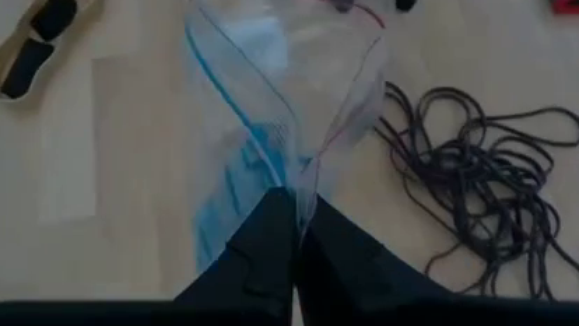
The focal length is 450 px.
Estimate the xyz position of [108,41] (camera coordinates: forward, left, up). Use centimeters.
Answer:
(36.8, 15.4, 10.3)

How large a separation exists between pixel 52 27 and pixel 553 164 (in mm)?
389

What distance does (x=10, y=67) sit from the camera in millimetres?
341

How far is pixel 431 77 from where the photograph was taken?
346mm

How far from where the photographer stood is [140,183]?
320 millimetres

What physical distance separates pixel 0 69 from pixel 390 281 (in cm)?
38.2

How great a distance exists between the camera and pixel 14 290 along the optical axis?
29.4 cm

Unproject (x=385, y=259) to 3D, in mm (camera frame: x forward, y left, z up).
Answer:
(72, -14, -15)

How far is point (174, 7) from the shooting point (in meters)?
0.379

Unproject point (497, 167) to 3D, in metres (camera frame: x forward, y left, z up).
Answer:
(0.308, -0.133, -0.002)

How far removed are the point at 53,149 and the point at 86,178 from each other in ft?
0.128

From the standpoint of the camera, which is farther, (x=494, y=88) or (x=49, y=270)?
(x=494, y=88)

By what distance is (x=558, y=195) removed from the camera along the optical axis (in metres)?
0.310

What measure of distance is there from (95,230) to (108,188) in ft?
0.102

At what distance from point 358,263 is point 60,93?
1.145ft

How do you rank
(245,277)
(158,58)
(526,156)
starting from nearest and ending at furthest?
(245,277), (526,156), (158,58)

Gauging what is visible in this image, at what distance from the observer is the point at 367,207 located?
1.017 ft

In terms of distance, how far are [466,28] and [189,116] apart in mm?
225

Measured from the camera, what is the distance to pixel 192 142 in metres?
0.331

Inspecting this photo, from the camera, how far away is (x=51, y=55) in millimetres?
350

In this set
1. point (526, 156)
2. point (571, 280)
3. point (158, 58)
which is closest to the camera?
point (571, 280)

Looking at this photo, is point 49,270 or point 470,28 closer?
point 49,270

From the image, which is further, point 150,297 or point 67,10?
point 67,10
